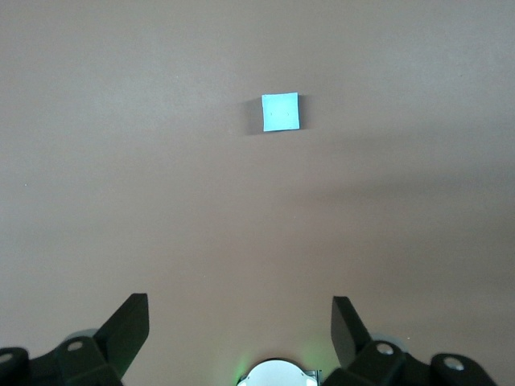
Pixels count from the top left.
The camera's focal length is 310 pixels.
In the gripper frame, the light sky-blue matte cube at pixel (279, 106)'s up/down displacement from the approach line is 180 millimeters up.
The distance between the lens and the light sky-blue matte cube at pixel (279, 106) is 518 millimeters.
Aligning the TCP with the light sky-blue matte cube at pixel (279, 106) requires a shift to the right.
